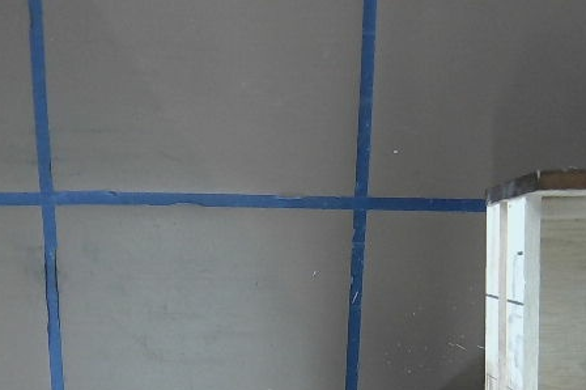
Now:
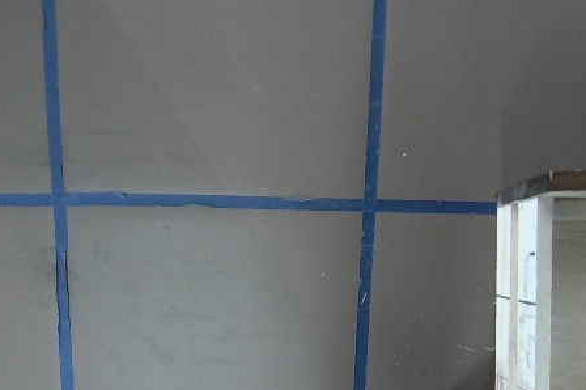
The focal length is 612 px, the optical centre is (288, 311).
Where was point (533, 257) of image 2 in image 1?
[520, 256]
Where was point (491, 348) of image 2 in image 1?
[482, 347]
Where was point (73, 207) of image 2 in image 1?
[62, 206]
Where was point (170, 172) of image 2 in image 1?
[159, 170]
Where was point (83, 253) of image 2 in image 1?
[72, 252]
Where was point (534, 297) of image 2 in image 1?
[522, 297]
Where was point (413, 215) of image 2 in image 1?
[404, 213]
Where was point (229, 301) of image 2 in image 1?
[220, 300]
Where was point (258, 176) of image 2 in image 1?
[248, 174]
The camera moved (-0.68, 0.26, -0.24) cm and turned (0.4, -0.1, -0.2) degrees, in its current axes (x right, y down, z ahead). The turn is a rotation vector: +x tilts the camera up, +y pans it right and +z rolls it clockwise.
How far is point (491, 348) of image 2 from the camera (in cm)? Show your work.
Match in image 1: (482, 347)
Lens distortion: small
Without the rotation = (482, 347) rotated by (-0.4, 0.1, 0.2) degrees = (483, 352)
Parallax in x = 483 − 491 = -8 px, too small to triangulate
Estimated depth ≈ 49.3 cm
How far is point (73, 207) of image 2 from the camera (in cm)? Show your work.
Match in image 1: (62, 206)
Lens distortion: small
Without the rotation = (62, 206) rotated by (-0.4, 0.1, 0.2) degrees = (64, 210)
Parallax in x = 64 − 73 = -9 px, too small to triangulate
Estimated depth ≈ 47.1 cm
